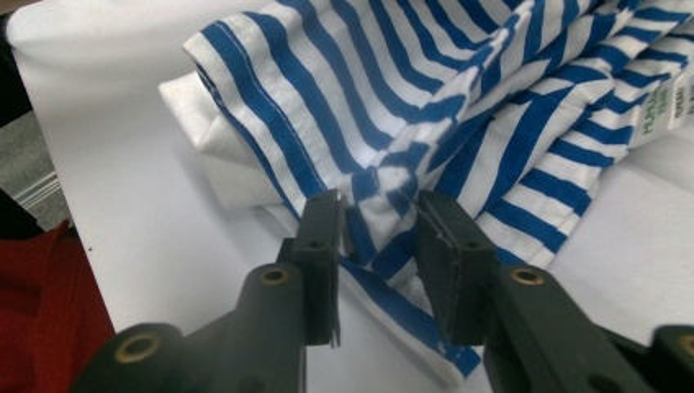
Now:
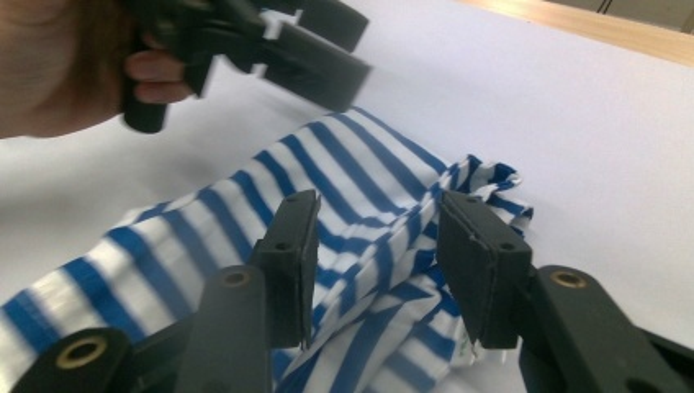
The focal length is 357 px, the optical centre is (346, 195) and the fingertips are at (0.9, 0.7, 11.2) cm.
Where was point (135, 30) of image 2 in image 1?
out of view
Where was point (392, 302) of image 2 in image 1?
[559, 83]
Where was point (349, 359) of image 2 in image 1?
[517, 136]
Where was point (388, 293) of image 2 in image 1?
[551, 76]
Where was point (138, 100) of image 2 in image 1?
out of view
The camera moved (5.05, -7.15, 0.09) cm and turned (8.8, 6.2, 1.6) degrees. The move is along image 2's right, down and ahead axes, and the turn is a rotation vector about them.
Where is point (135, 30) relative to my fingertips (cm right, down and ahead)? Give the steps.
In image 1: out of view, so can't triangulate
Depth by eye ~ 18.5 cm
Right of the camera ~ -11.1 cm
Down from the camera ~ -8.7 cm
From the fingertips = (right, down, depth) - fingertips = (-11.1, -8.7, 18.5) - (0.9, 0.7, 11.2) = (-12.0, -9.4, 7.3) cm
Between the fingers? no
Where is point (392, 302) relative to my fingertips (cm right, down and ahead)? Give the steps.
In image 1: (559, 83)
Lens distortion: small
With the camera's turn undone = (559, 83) rotated by (-8.8, -6.2, -1.6) degrees = (501, 140)
Disparity in y = 140 - 302 = -162 px
Pixels from centre = 140 - 195 = -55 px
Depth = (focal length * move down - pixels from centre * move ahead) / disparity = (357 * (-7.15) - (-55) * 0.09) / (-162) = (-2552.55 - (-4.95)) / (-162) = -2547.6 / (-162) = 15.7 cm
Right of the camera = (x - centre x) * depth / focal length = (392 - 346) * 15.7 / 357 = 2.0 cm
Down from the camera = (y - centre y) * depth / focal length = (302 - 195) * 15.7 / 357 = 4.7 cm
From the fingertips = (right, down, depth) - fingertips = (2.0, 4.7, 15.7) - (0.9, 0.7, 11.2) = (1.1, 4.0, 4.5) cm
Between the fingers? no
